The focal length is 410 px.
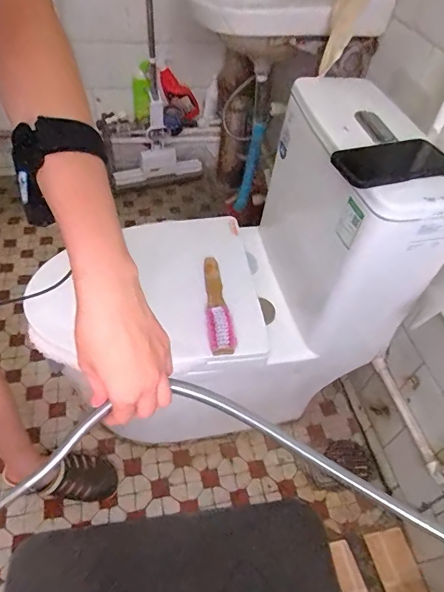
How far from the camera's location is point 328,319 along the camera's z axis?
1.013 metres

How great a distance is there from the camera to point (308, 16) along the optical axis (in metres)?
0.895

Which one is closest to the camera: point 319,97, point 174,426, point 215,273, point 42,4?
point 42,4

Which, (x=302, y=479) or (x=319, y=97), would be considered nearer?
(x=319, y=97)

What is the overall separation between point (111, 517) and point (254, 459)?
362 mm

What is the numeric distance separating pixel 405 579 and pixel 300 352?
1.861ft

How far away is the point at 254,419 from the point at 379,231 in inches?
20.90

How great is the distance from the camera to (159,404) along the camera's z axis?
1.206ft

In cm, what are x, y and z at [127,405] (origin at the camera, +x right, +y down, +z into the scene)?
(-7.8, 8.9, 33.0)

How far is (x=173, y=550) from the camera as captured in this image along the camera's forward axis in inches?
34.78

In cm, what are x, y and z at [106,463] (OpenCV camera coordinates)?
(-28.2, 40.9, 98.3)

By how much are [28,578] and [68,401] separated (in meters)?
0.402

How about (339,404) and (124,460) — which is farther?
(339,404)

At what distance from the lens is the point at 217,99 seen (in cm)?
149.2

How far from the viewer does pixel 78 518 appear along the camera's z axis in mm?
905

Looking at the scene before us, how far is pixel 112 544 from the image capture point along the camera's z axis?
88.4cm

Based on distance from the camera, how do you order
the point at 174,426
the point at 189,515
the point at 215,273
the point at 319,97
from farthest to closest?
the point at 174,426 > the point at 189,515 > the point at 215,273 > the point at 319,97

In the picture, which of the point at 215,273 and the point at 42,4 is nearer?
the point at 42,4

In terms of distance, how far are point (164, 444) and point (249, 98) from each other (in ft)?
3.603

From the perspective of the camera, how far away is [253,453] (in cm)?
102.4

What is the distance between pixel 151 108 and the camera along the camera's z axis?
4.813ft

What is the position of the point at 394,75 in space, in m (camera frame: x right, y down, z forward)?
(0.322, -0.411, 0.775)

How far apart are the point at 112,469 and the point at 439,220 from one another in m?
0.875
